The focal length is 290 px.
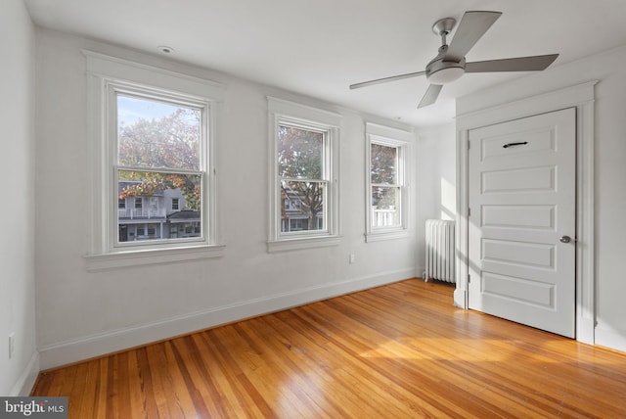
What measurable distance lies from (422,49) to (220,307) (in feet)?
10.3

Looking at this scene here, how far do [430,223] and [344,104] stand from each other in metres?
2.36

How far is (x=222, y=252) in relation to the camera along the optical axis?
3.06 meters

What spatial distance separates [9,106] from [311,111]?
275 centimetres

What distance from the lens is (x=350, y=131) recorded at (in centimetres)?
416

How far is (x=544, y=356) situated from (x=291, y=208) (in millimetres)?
2828

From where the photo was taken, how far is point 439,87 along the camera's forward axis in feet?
7.96

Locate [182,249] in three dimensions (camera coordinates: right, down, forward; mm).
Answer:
(-1267, 384, 2816)

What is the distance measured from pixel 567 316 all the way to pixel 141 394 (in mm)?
3690

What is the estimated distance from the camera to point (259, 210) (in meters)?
3.33

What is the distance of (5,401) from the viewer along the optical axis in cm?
156

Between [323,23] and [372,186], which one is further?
[372,186]

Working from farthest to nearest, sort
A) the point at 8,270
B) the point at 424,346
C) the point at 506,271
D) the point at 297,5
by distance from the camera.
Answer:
the point at 506,271 → the point at 424,346 → the point at 297,5 → the point at 8,270

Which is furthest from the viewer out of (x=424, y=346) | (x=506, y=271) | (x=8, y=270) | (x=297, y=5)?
(x=506, y=271)

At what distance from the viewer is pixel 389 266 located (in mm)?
4676

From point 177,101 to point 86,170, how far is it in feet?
3.36

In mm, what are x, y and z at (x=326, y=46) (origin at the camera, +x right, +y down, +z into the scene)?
(114, -1407, 2508)

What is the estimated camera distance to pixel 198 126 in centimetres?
300

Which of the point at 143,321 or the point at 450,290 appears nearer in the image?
the point at 143,321

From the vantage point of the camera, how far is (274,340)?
8.97 ft

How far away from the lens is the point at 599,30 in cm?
226

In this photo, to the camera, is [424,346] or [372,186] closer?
[424,346]

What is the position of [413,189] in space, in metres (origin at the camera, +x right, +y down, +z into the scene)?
(1.71, -0.34, 4.96)
